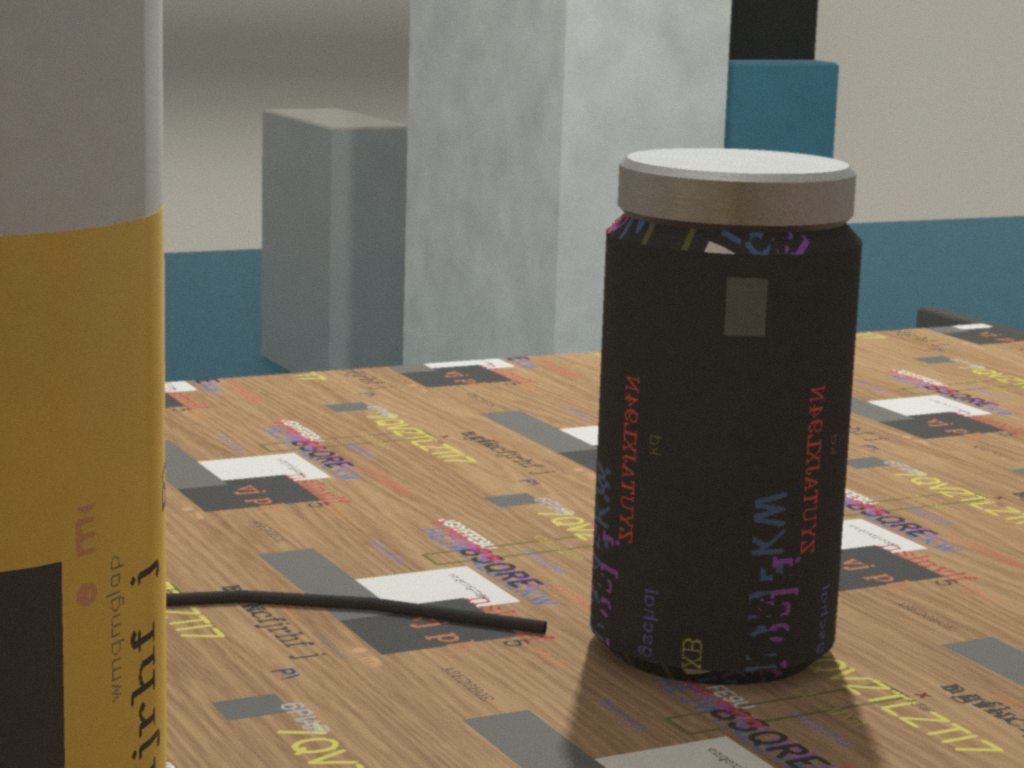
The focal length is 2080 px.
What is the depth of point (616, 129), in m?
2.285
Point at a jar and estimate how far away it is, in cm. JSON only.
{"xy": [724, 412], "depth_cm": 53.4}
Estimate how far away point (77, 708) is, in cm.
32.8
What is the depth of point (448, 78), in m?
2.502
